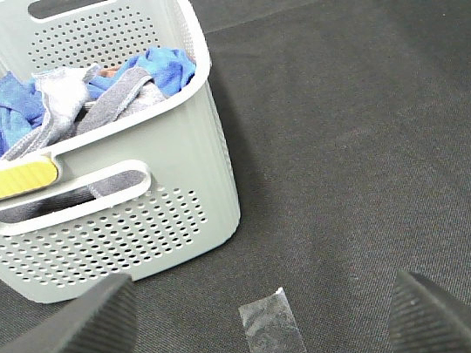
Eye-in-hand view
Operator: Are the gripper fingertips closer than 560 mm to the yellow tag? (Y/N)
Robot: Y.
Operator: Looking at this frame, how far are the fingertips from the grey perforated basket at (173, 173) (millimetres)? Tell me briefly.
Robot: It measures 226 mm.
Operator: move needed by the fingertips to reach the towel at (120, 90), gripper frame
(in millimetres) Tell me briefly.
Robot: Roughly 126 mm left, 17 mm up and 304 mm forward.
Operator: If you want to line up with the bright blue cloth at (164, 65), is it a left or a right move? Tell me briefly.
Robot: Hmm, left.
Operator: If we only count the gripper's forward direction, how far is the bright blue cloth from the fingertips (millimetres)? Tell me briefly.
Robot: 426 mm from the fingertips.
